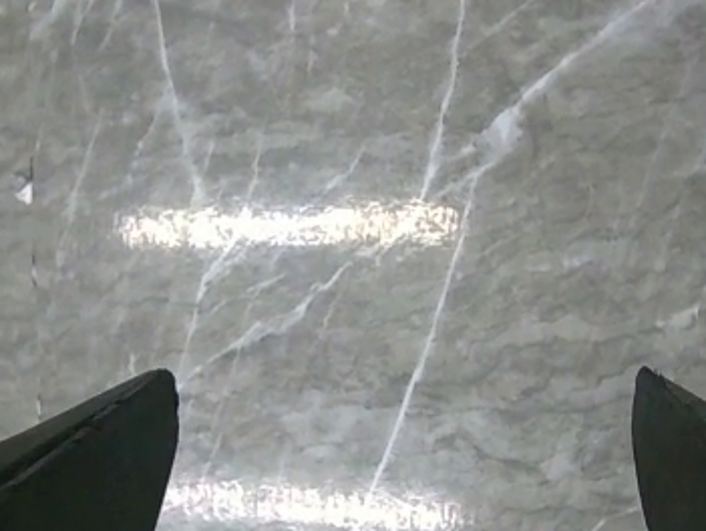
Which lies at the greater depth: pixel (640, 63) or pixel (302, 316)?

pixel (302, 316)

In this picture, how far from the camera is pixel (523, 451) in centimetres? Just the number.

31.9

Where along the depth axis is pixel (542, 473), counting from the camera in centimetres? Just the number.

31.6

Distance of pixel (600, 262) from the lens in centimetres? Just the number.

30.8

